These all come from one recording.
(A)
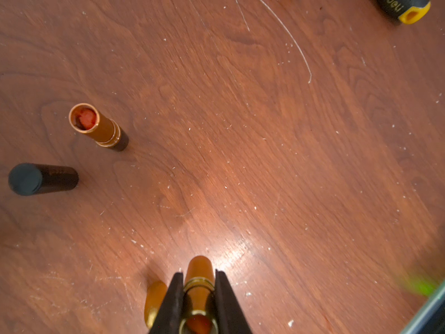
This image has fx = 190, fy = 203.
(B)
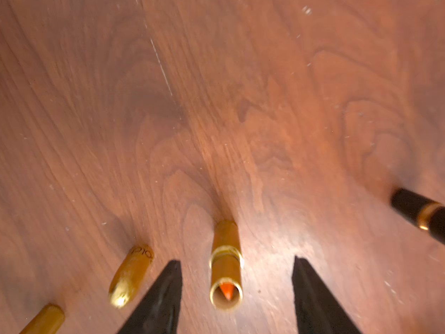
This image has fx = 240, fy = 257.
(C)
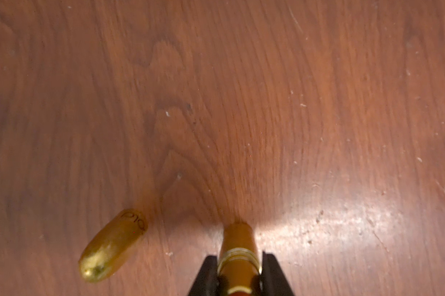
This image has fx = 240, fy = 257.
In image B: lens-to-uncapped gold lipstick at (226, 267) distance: 129 mm
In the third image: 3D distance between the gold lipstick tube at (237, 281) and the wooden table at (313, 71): 101 mm
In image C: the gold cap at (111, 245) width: 17 mm
